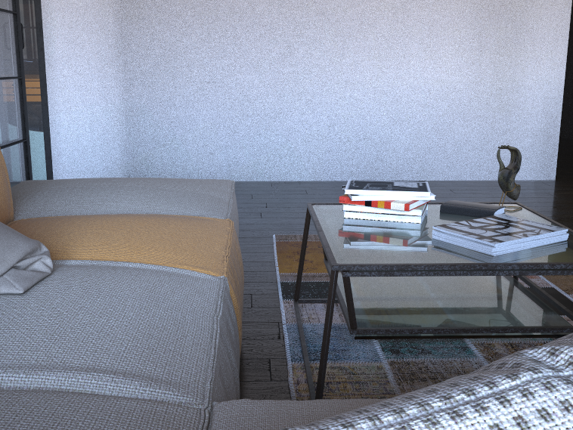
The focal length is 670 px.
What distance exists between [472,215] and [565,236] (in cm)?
35

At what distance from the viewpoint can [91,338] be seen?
1189 mm

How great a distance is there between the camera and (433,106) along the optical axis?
17.0 feet

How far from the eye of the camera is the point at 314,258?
3132 mm

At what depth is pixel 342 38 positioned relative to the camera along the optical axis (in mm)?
5049

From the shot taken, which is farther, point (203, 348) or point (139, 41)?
point (139, 41)

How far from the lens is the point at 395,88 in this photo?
5152 mm

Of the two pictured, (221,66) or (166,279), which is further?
(221,66)

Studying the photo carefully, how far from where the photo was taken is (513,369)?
0.43m

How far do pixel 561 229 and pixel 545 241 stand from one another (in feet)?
0.28

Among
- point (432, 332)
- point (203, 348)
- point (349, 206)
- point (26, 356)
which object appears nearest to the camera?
point (26, 356)

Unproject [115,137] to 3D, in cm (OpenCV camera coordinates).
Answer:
(-132, -60, 512)

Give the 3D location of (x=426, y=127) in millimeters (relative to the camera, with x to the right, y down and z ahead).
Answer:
(1087, -680, 5228)

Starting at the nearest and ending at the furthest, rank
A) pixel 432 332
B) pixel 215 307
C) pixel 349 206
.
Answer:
1. pixel 215 307
2. pixel 432 332
3. pixel 349 206

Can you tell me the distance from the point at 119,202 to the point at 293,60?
2876 mm

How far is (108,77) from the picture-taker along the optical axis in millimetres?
5026

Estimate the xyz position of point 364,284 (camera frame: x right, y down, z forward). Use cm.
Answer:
(25, 22, 217)

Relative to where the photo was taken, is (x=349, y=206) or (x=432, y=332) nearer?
(x=432, y=332)

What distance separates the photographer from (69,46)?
4961 millimetres

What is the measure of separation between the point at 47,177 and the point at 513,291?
4.04 metres

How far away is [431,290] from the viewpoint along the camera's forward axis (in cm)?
212

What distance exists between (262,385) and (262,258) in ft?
4.19

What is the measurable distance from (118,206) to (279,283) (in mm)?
732
